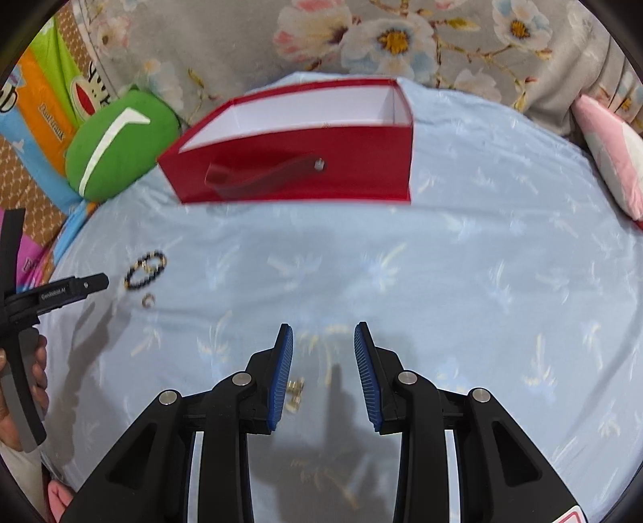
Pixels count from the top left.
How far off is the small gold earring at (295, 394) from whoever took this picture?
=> 155 mm
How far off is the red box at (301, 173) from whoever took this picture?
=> 249 mm
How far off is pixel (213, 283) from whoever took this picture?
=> 227 mm
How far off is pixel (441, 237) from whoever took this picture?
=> 219 mm
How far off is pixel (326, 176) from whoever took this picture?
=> 255 mm
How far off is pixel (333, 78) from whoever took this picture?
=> 413 mm
